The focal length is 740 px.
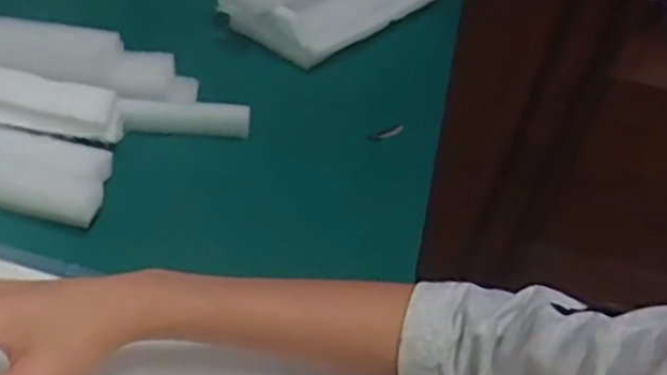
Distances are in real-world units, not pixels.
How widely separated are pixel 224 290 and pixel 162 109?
0.257 meters

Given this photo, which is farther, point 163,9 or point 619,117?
point 619,117

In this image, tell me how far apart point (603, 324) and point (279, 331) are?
151 millimetres

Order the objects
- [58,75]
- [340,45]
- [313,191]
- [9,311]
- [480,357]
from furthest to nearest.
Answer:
1. [340,45]
2. [313,191]
3. [58,75]
4. [480,357]
5. [9,311]

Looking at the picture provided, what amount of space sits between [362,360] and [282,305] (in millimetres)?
56

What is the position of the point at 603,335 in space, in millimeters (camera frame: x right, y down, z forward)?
(114, 63, 333)

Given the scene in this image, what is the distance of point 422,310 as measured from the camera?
0.397m

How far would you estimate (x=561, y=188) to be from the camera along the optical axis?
1.173 metres

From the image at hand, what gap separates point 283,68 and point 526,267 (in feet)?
2.573

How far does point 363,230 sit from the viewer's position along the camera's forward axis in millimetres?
599

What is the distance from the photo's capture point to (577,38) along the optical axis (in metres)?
1.049

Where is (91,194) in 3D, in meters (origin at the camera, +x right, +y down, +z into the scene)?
(-0.171, 0.005, 0.506)

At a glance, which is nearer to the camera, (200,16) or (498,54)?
(200,16)

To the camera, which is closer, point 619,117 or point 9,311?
point 9,311

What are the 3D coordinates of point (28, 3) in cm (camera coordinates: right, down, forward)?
(-31.2, -18.8, 72.2)

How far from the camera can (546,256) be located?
1.296 meters

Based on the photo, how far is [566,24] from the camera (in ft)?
3.415

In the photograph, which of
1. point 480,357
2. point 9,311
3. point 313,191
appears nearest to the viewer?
point 9,311

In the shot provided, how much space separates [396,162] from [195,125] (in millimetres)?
169

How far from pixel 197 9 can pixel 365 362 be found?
0.443 m

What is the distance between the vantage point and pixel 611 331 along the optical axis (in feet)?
1.088

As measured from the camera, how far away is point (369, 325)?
39.7 centimetres

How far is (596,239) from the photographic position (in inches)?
48.68
